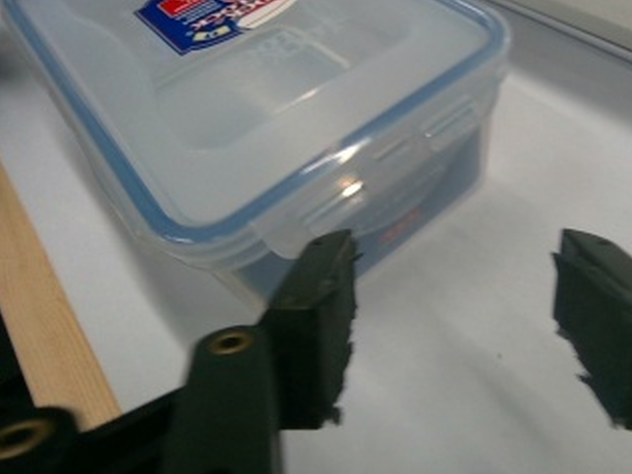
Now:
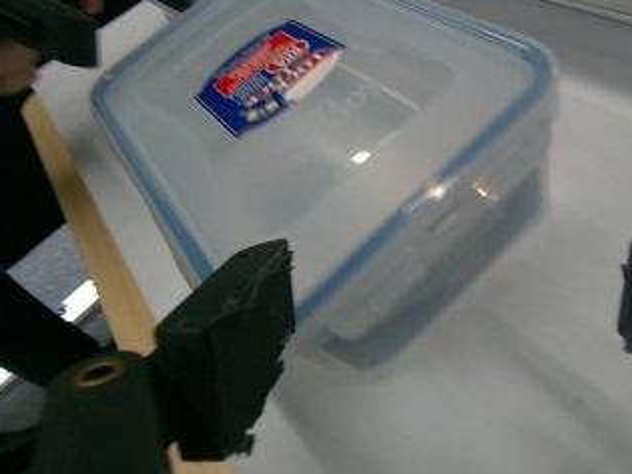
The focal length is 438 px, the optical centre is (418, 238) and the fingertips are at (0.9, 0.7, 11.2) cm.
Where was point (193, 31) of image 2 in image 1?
out of view
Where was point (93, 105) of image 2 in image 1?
[4, 7]
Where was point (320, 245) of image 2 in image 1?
[259, 162]
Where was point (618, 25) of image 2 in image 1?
[559, 33]
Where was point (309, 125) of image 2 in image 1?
[261, 53]
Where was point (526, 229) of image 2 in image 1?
[463, 198]
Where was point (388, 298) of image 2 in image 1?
[326, 220]
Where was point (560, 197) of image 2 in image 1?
[497, 173]
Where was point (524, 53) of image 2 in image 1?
[481, 18]
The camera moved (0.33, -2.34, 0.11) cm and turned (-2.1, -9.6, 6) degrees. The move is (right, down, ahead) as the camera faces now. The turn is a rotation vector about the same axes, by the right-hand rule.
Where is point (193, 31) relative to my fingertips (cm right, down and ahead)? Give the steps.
In image 1: out of view, so can't triangulate
Estimated depth ≈ 20.1 cm
Right of the camera = (x - centre x) × depth / focal length = (193 - 418) × 20.1 / 438 = -10.3 cm
Down from the camera = (y - centre y) × depth / focal length = (31 - 238) × 20.1 / 438 = -9.5 cm
Offset = (right, down, depth) - fingertips = (-10.3, -9.5, 20.1) - (0.9, 0.7, 11.2) = (-11.2, -10.2, 8.9) cm
Is that point where the fingertips would close? no
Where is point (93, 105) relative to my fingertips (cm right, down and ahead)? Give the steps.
In image 1: (4, 7)
Lens distortion: small
With the camera's turn undone = (4, 7) rotated by (2.1, 9.6, -6) degrees = (101, 54)
Disparity in y = 54 - 105 = -51 px
Pixels from centre = 54 - 238 = -184 px
Depth = (focal length × move down - pixels from centre × move ahead) / disparity = (438 × (-2.34) - (-184) × 0.11) / (-51) = (-1024.92 - (-20.24)) / (-51) = -1004.68 / (-51) = 19.7 cm
Right of the camera ≈ -14.8 cm
Down from the camera ≈ -6.0 cm
Offset = (right, down, depth) - fingertips = (-14.8, -6.0, 19.7) - (0.9, 0.7, 11.2) = (-15.7, -6.7, 8.5) cm
Is that point where the fingertips would close? no
